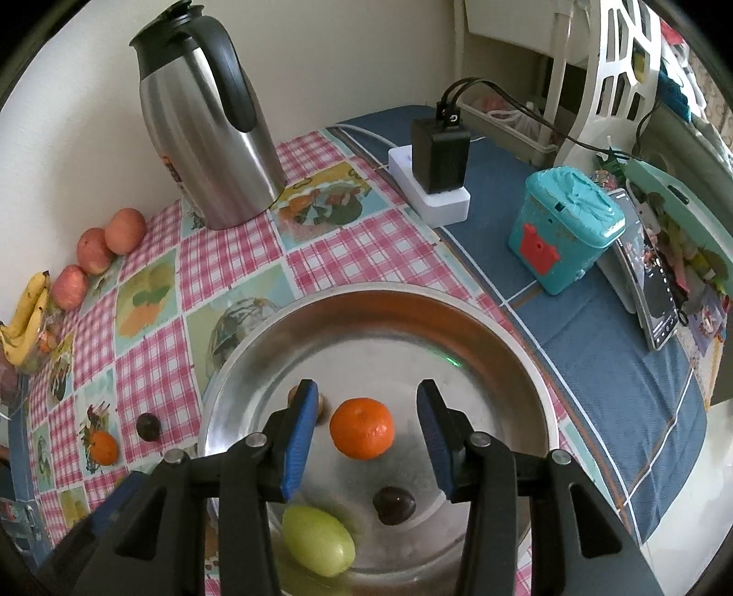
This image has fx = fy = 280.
- Can you tell how far the spot at pixel (484, 407) is from the camera? Tell me briefly.
- 17.7 cm from the camera.
- Less than 10 cm between the lens and the spot at pixel (198, 113)?
- no
- How far is the spot at pixel (505, 439) from me, looking through this camera? Tell me briefly.
- 16.3 cm or so.
